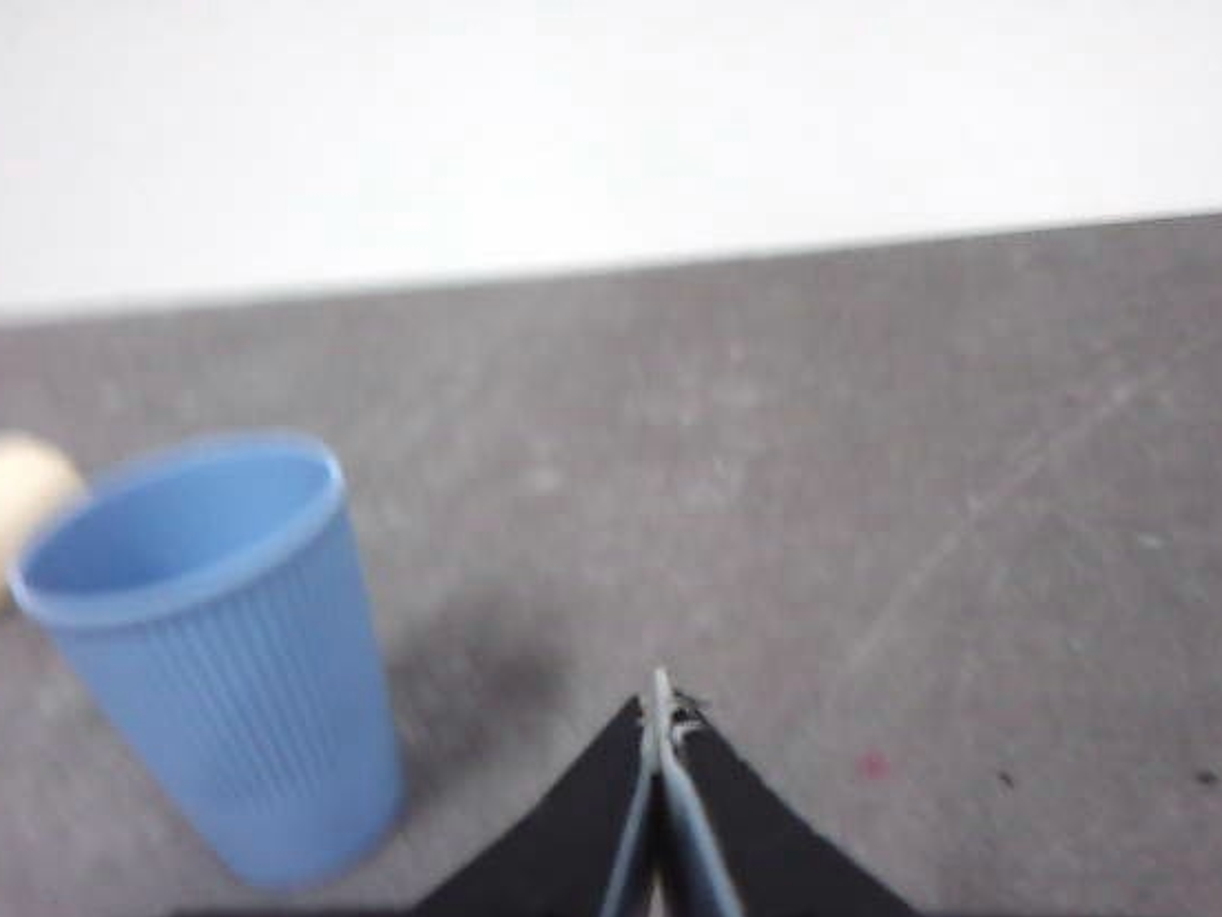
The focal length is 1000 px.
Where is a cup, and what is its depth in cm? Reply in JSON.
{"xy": [224, 643], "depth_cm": 23.5}
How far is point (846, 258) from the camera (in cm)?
69.4
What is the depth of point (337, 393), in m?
0.607
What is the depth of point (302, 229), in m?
0.748
